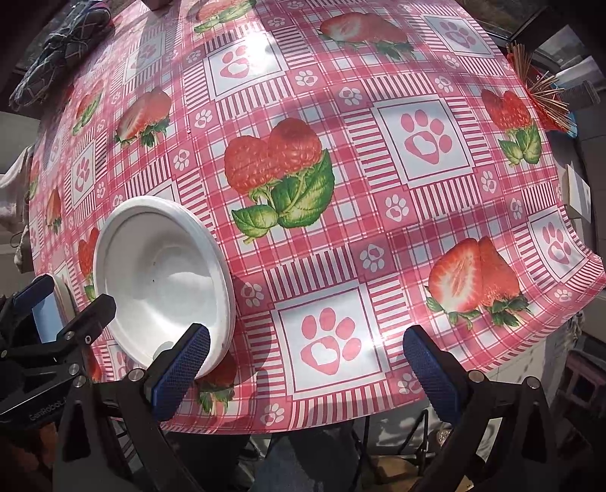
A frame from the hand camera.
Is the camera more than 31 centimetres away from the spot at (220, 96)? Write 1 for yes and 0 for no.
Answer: 0
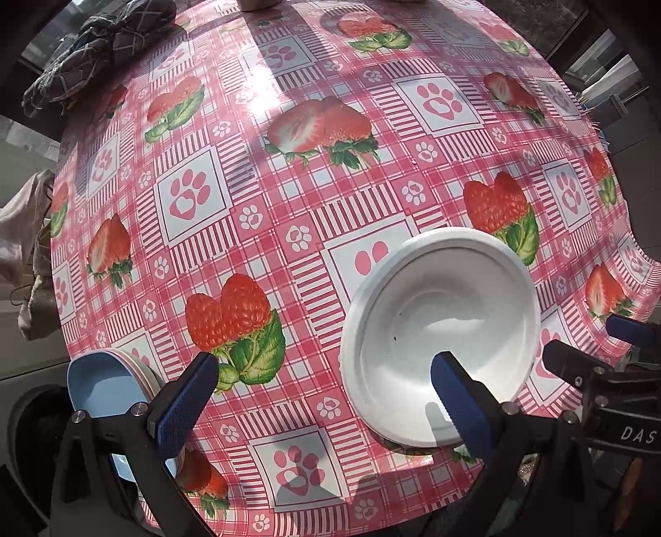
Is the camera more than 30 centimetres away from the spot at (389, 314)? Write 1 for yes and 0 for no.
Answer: 0
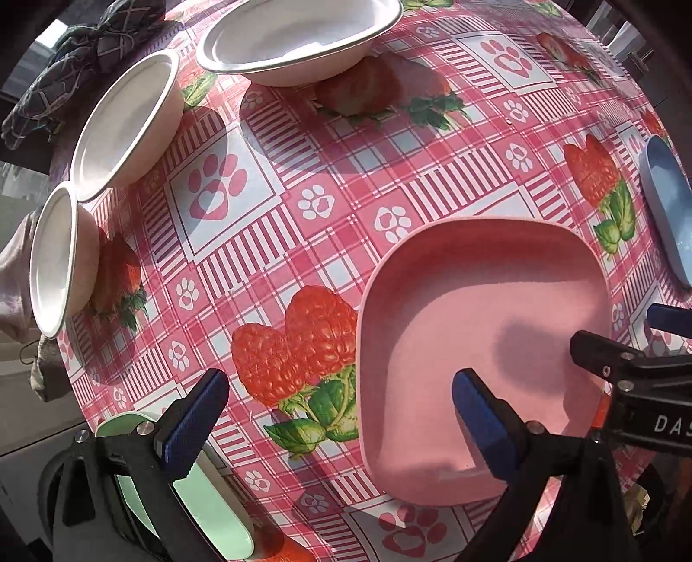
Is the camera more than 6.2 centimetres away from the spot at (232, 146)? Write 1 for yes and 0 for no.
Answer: 1
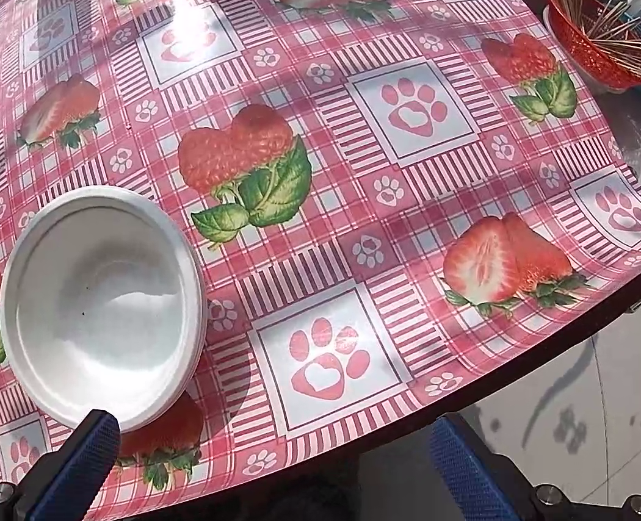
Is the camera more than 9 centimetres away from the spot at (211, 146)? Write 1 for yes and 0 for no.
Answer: 1
